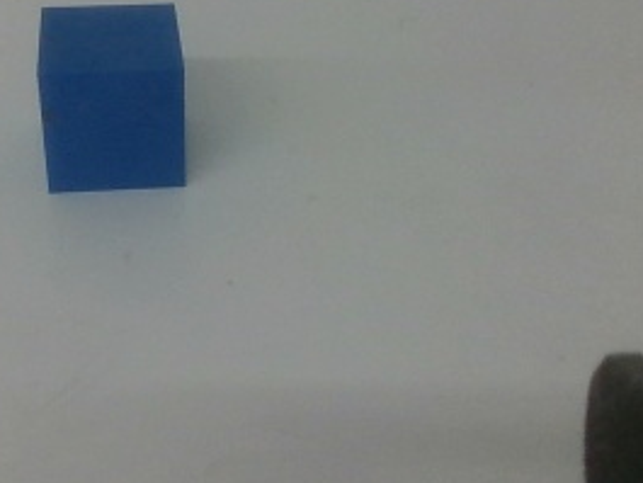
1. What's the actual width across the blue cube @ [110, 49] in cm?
4.8 centimetres
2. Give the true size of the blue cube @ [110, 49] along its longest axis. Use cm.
6.8 centimetres
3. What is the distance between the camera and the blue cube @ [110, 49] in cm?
38.3 centimetres
